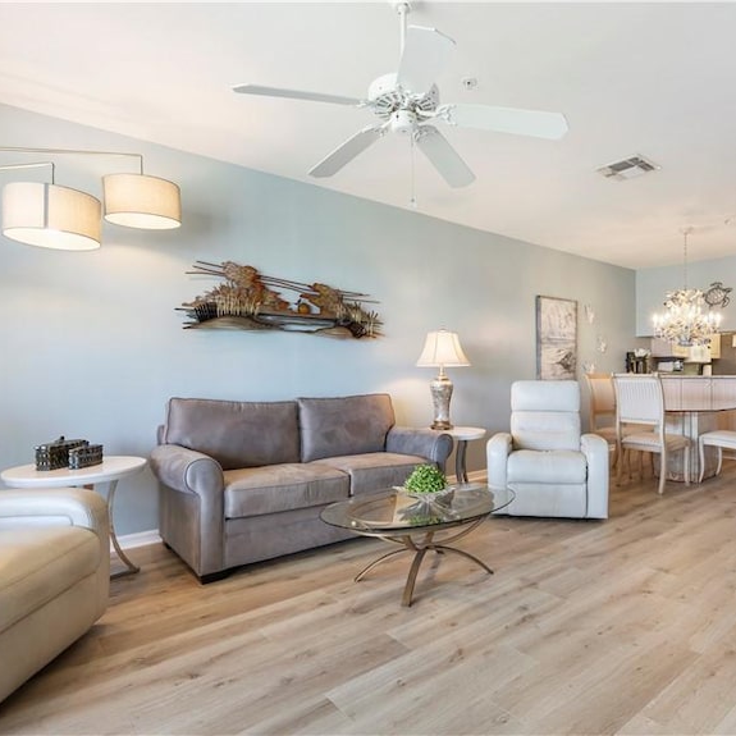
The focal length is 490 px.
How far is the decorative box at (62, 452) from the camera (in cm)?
240.6
